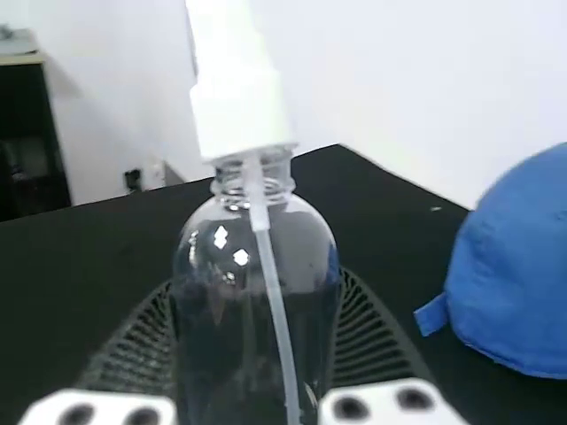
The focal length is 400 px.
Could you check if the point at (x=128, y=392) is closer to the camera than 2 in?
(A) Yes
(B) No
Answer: (B) No
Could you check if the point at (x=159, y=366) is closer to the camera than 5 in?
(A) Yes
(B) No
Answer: (A) Yes
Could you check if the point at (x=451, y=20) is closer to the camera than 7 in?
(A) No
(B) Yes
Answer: (A) No
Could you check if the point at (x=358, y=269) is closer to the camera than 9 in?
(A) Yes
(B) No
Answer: (B) No
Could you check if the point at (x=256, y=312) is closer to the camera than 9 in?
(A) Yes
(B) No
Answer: (A) Yes
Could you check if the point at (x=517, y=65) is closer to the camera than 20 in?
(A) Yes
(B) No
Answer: (A) Yes
